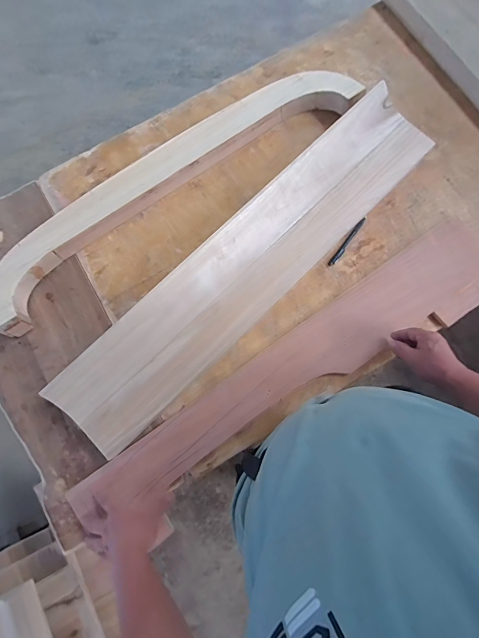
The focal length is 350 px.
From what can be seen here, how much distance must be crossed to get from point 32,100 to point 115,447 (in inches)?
74.89

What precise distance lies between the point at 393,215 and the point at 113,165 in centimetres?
64.5

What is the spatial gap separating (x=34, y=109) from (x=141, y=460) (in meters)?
1.89

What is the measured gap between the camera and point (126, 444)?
2.124 feet

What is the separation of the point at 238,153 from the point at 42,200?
18.03 inches

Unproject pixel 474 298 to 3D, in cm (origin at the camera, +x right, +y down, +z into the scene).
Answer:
(47.8, -4.2, 70.8)

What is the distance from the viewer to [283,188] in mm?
705

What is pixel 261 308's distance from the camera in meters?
0.70

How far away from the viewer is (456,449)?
286 mm

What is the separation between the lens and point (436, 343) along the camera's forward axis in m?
0.58

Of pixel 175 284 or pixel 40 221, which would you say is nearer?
pixel 175 284

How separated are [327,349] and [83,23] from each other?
227.5 centimetres

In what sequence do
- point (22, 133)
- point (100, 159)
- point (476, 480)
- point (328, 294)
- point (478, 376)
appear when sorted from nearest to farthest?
point (476, 480) < point (478, 376) < point (328, 294) < point (100, 159) < point (22, 133)

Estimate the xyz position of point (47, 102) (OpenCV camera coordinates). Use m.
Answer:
(-0.960, -1.087, 1.744)

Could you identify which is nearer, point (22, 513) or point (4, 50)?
point (22, 513)

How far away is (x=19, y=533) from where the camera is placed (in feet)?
3.88

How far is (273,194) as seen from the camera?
2.292 ft

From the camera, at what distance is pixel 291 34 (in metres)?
1.82

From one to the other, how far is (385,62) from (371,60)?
3.2cm

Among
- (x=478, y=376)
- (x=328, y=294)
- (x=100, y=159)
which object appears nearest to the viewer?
(x=478, y=376)

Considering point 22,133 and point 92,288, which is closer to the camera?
point 92,288

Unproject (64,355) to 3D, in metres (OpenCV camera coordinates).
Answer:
(-0.361, 0.076, 0.718)

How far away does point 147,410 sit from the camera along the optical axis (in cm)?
66.4
